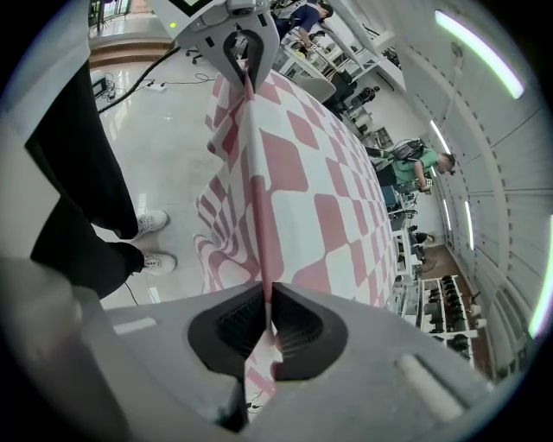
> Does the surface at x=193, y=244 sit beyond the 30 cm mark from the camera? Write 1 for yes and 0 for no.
1
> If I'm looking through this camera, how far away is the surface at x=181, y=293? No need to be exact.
~63 cm
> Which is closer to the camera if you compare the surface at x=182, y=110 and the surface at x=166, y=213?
the surface at x=166, y=213
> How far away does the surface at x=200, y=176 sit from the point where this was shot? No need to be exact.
~91 cm
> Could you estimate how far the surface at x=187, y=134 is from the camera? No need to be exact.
~91 cm
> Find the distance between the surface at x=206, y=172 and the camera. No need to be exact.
~94 cm
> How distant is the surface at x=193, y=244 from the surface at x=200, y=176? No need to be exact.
~52 cm
